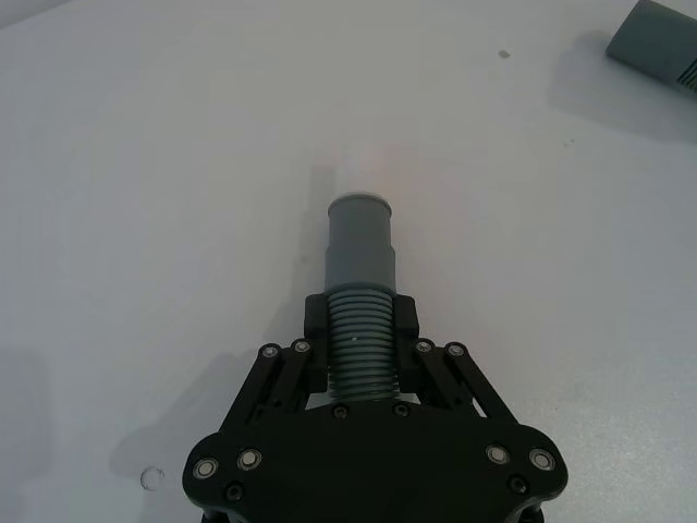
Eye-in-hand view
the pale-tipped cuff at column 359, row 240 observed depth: 15.8 cm
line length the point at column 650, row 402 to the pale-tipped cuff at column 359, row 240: 12.9 cm
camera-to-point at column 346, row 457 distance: 9.5 cm
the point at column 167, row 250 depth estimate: 17.9 cm
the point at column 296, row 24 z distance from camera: 21.6 cm
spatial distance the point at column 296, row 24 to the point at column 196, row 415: 18.9 cm
